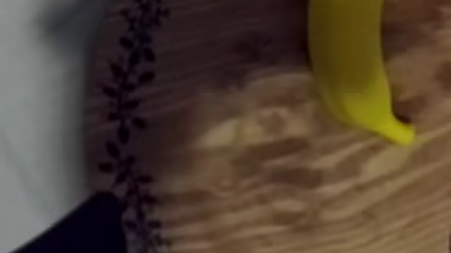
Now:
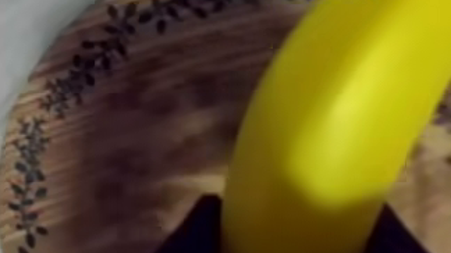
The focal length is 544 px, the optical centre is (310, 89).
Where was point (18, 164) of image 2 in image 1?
[124, 39]
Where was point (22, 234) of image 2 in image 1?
[115, 125]
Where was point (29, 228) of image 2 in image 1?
[125, 119]
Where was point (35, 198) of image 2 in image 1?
[138, 82]
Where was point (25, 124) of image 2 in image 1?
out of view
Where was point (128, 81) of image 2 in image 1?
out of view
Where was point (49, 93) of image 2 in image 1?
out of view
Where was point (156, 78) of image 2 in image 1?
out of view
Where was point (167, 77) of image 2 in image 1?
out of view
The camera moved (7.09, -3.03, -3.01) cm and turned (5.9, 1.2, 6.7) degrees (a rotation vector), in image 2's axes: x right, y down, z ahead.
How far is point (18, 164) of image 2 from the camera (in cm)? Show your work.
In image 1: (124, 39)
Lens distortion: too large to triangulate
Depth by eye ≈ 27.0 cm
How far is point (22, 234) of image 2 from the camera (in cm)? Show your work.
In image 1: (115, 125)
Lens distortion: too large to triangulate
Depth by eye ≈ 27.4 cm
